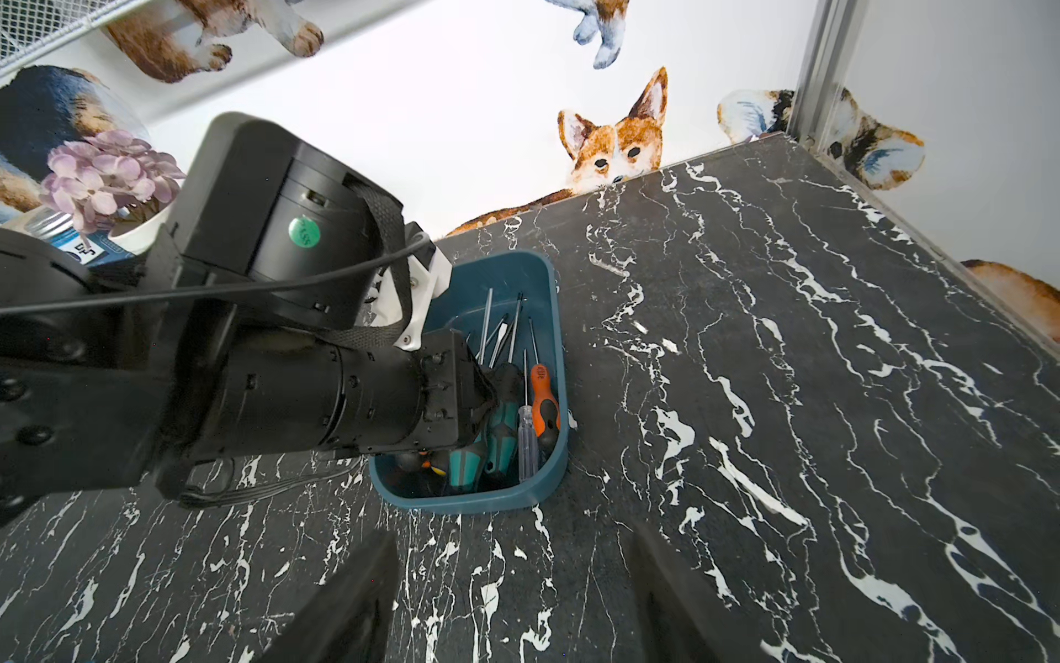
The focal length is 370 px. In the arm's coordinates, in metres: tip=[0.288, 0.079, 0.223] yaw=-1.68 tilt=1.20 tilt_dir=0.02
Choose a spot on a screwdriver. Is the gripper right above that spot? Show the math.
Screwdriver: pixel (546, 408)
Where the gripper would land: (610, 631)
Gap right in the picture ≈ -0.029 m
Gap up in the picture ≈ 0.142 m
Picture right, in the arm's axes = (cos(yaw), sin(yaw)) = (cos(-1.68), sin(-1.68)) = (-0.109, -0.994)
Picture up, in the arm's axes = (-sin(yaw), cos(yaw)) = (0.994, -0.109)
Move = gap right × picture right + gap up × picture up = -0.029 × (-0.109, -0.994) + 0.142 × (0.994, -0.109) = (0.144, 0.013) m
New position = tip + move = (0.288, 0.079) + (0.144, 0.013) = (0.432, 0.092) m
Length of the move = √(0.144² + 0.013²) = 0.145 m
Lined up (within 0.02 m)? 0.145 ≥ 0.02, so no
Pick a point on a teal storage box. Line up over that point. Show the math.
Teal storage box: pixel (513, 272)
Where the gripper would land: (610, 631)
Gap right in the picture ≈ -0.055 m
Gap up in the picture ≈ 0.302 m
Picture right, in the arm's axes = (cos(yaw), sin(yaw)) = (cos(-1.68), sin(-1.68)) = (-0.109, -0.994)
Picture up, in the arm's axes = (-sin(yaw), cos(yaw)) = (0.994, -0.109)
Move = gap right × picture right + gap up × picture up = -0.055 × (-0.109, -0.994) + 0.302 × (0.994, -0.109) = (0.306, 0.022) m
New position = tip + move = (0.288, 0.079) + (0.306, 0.022) = (0.594, 0.101) m
Length of the move = √(0.306² + 0.022²) = 0.307 m
Already lined up (within 0.02 m)? 0.307 ≥ 0.02, so no
